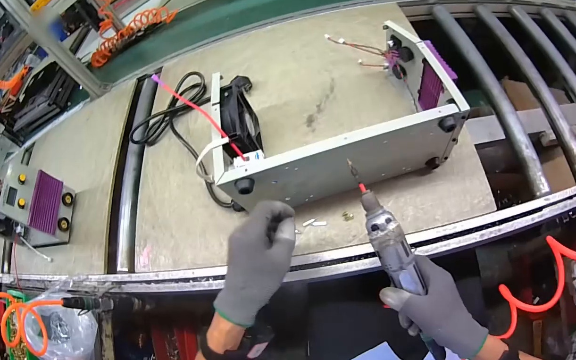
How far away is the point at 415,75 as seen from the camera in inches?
17.75

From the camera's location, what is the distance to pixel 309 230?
46.7 cm

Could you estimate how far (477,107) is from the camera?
104.3cm

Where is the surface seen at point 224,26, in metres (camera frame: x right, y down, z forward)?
(-0.206, -0.481, 0.811)

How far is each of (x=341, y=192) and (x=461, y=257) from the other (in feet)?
1.187

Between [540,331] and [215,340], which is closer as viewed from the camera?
[215,340]

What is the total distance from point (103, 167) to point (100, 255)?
9.49 inches

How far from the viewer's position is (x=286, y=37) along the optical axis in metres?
0.686

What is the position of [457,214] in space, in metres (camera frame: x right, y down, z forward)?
(0.272, 0.056, 0.410)

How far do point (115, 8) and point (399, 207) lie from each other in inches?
70.06

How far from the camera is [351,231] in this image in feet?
1.476

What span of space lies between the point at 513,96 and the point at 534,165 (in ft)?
2.306

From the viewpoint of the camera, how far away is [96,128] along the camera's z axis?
2.484ft

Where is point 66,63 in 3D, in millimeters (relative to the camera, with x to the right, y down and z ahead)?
(-791, -406, 740)

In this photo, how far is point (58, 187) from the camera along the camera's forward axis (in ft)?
1.954

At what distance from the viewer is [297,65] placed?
0.629 metres

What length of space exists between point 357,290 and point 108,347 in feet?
1.857

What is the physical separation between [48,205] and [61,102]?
599 mm

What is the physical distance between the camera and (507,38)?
54.2 centimetres
